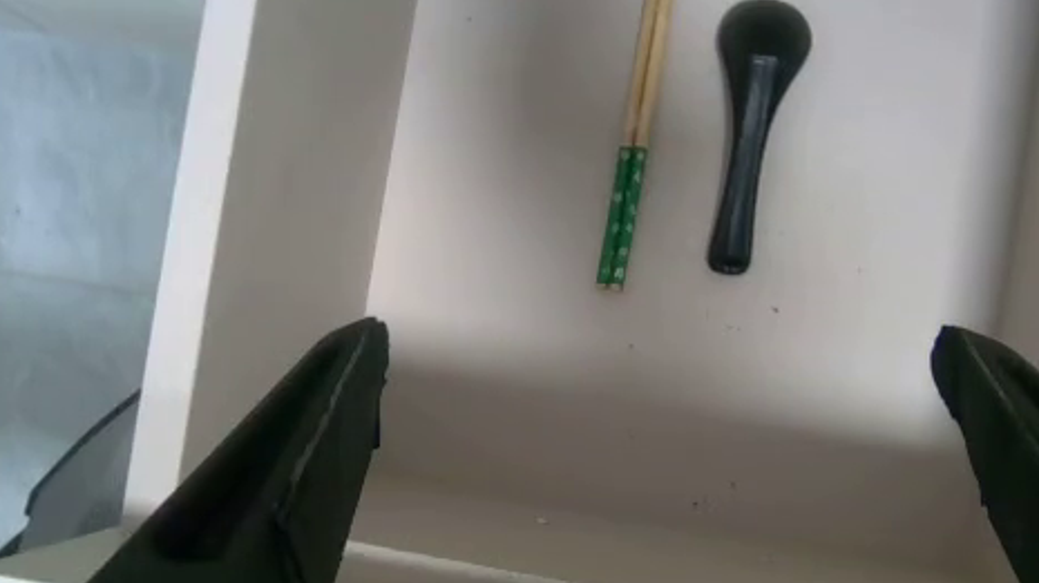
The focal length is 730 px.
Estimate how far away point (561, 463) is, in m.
0.378
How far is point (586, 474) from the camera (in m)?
0.377
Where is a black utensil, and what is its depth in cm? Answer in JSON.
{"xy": [765, 36], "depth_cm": 34.6}
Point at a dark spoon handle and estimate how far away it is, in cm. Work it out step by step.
Pixel: (731, 244)
Edges: (726, 273), (769, 57)
Size in pixels = √((769 − 726)² + (273 − 57)²) = 220 px
True size ≈ 10.5 cm
Distance = focal length × true size ÷ size in pixels = 730 × 10.5 ÷ 220 = 34.8 cm
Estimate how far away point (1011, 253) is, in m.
0.335
